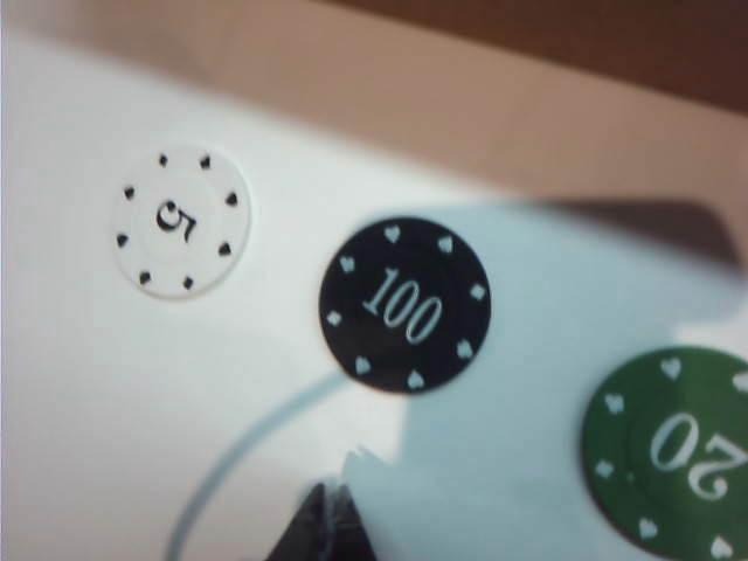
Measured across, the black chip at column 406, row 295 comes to 1.5 inches.
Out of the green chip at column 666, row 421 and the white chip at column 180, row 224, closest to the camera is the green chip.
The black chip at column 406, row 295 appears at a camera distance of 4.6 inches.
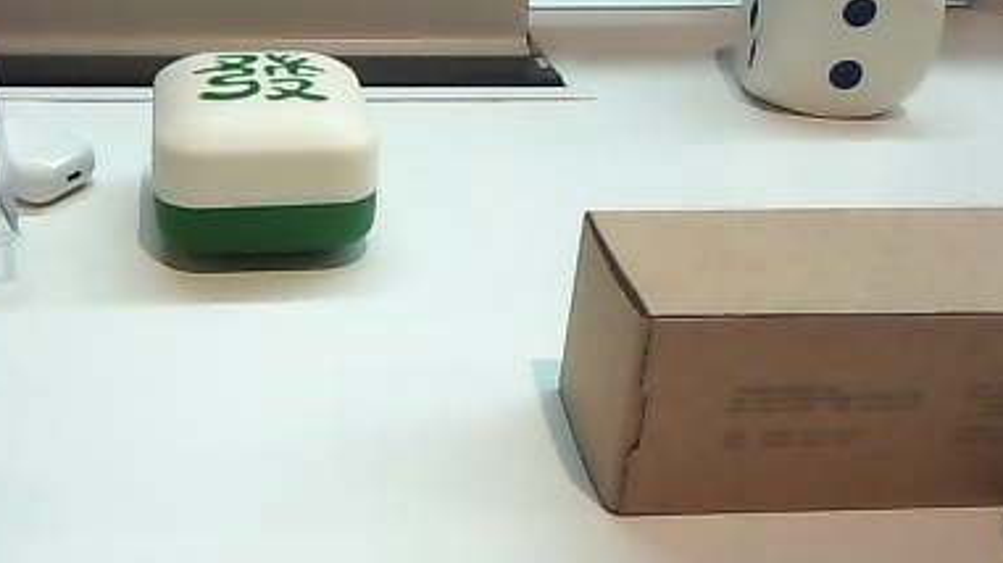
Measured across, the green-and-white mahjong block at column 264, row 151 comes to 3.2 inches.
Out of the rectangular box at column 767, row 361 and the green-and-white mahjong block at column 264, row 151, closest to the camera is the rectangular box.
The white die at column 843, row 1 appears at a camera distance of 23.0 inches.
